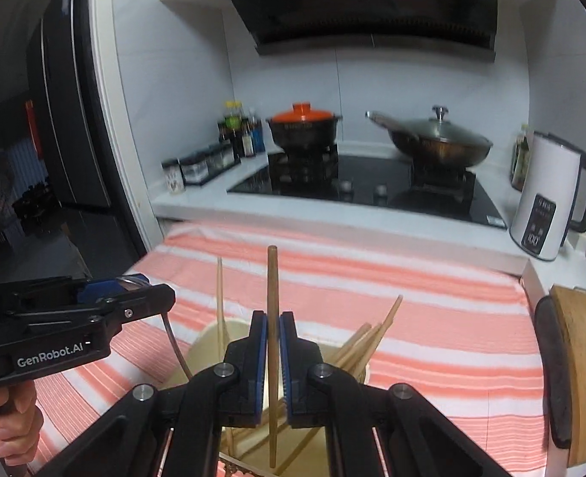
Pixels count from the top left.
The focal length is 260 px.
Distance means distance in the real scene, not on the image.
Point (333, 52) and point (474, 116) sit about sixty centimetres from each other.
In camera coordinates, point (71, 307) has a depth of nine centimetres.
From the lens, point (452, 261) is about forty-seven centimetres away.
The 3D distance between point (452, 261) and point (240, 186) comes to fifty-nine centimetres.
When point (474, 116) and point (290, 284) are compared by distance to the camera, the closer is point (290, 284).
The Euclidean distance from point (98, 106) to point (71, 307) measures seventy-eight centimetres.
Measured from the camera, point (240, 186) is seventy-five centimetres away.
